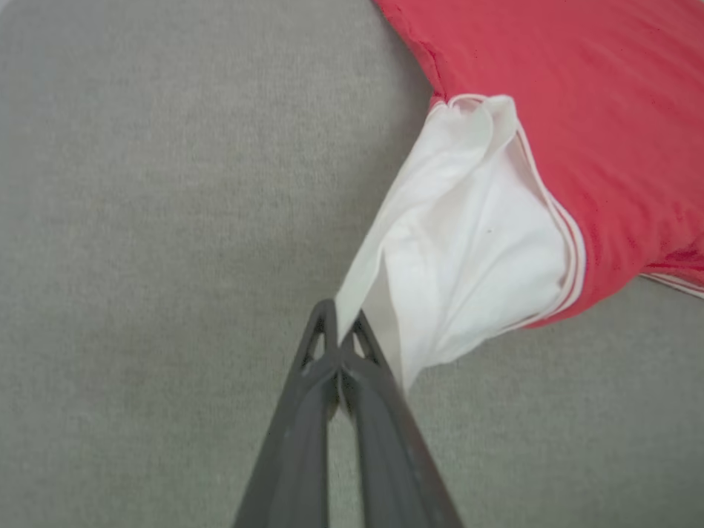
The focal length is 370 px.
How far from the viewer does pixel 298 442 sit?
0.061 m

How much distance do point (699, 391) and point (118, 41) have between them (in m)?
0.472

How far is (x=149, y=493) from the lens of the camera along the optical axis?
0.618 ft

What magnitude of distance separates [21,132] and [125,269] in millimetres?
146

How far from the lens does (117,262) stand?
0.212 meters

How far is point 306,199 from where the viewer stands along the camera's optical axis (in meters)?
0.228

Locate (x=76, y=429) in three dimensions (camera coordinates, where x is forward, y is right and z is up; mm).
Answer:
(192, -151, -92)

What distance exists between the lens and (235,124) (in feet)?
0.806

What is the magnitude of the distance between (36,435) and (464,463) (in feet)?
0.775

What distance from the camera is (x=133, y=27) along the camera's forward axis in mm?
273

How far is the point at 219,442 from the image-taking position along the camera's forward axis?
0.194 metres

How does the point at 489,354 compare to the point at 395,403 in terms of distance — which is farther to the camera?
the point at 489,354

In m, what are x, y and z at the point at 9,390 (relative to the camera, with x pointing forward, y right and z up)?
(0.194, -0.195, -0.072)

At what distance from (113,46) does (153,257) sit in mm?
189

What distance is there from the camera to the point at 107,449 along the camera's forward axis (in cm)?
19.1

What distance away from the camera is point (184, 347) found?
0.662 ft

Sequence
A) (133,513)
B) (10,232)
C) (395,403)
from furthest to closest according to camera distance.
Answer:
(10,232), (133,513), (395,403)

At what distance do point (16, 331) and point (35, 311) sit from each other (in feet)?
0.050

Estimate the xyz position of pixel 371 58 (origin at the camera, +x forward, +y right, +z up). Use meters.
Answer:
(0.275, 0.015, 0.158)

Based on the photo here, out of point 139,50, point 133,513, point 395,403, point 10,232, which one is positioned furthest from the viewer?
point 139,50

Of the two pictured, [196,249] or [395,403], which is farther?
[196,249]

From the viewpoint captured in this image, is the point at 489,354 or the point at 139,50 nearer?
the point at 489,354

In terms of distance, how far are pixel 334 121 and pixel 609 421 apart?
0.252 m
